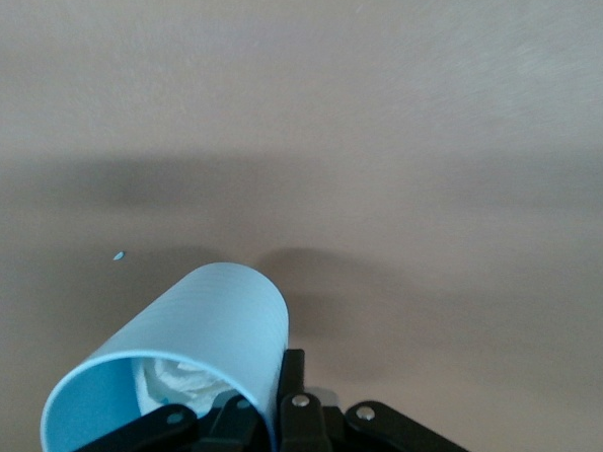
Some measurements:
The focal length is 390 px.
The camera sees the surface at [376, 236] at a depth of 21.9cm.
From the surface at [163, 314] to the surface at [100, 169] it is 12.7cm.
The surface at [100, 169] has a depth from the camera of 22.1cm.
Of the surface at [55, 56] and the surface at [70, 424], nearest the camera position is the surface at [70, 424].
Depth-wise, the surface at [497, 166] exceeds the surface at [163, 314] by 7.1cm.
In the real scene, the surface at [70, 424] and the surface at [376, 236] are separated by 16.0cm, point to point.
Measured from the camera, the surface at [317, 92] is 20.3cm away.
